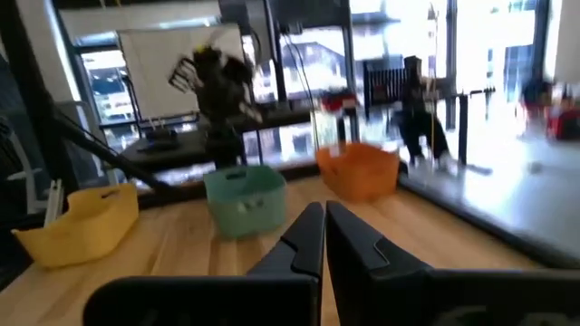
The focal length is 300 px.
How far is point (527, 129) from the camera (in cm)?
407.5
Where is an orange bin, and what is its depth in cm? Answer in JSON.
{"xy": [357, 172], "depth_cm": 58.3}
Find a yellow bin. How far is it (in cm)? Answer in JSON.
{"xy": [83, 235], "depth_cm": 47.8}
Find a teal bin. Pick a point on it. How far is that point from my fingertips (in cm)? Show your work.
Where the fingertips would meet: at (324, 212), depth: about 10.9 cm
Teal bin: at (246, 198), depth: about 49.6 cm
Ahead = object depth - fingertip depth = 49.6 - 10.9 = 38.7 cm
Right of the fingertips: about -9.3 cm
Down from the fingertips: about 4.2 cm
Distance = sqrt(ahead^2 + right^2 + down^2) = sqrt(38.7^2 + (-9.3)^2 + 4.2^2) = 40.0 cm
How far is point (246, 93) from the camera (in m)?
0.576
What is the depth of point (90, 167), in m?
1.955
